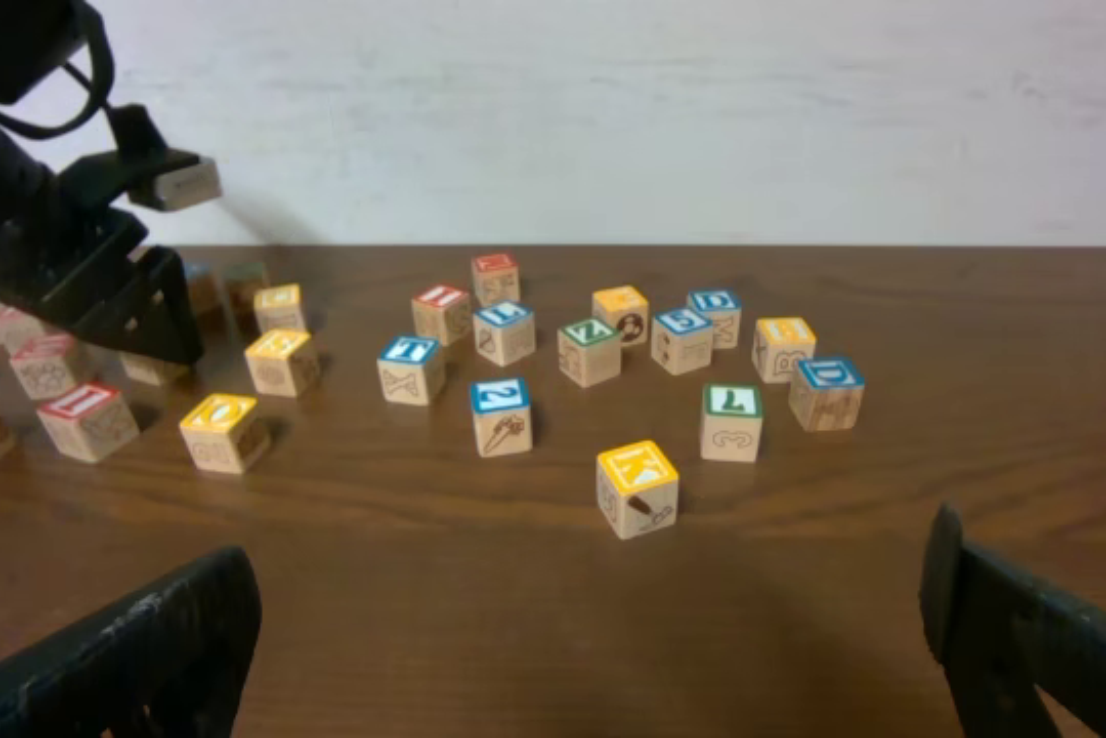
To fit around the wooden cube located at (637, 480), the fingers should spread 40 millimetres.
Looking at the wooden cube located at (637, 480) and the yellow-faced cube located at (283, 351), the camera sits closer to the wooden cube.
